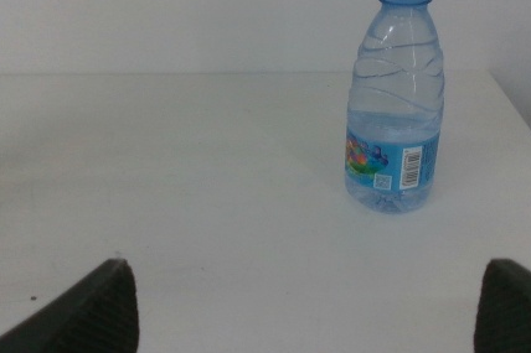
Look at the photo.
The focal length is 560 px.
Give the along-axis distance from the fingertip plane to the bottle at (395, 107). Looks like 24.9 cm.
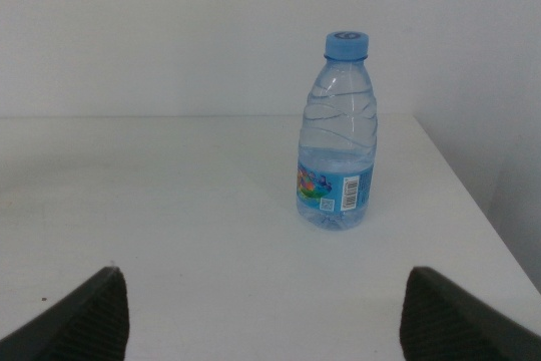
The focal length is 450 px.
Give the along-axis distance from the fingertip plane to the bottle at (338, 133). Looks like 24.8 cm.
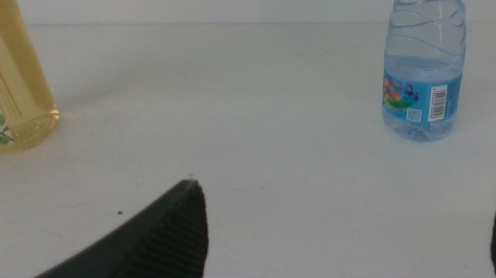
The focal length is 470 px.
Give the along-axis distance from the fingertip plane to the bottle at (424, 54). Looks like 24.9 cm.
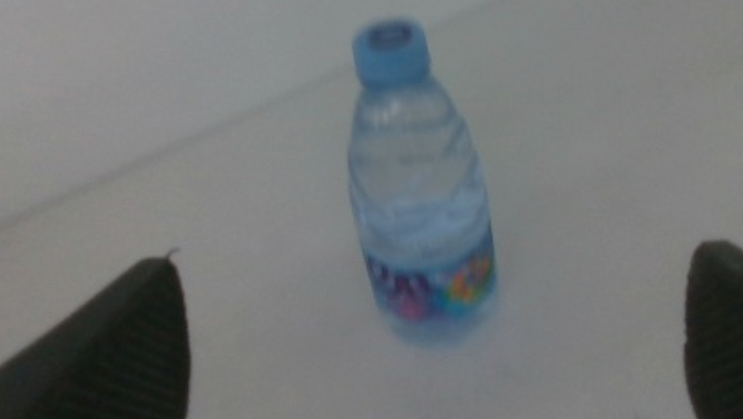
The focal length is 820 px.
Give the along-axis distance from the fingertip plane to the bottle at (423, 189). Looks like 21.7 cm.
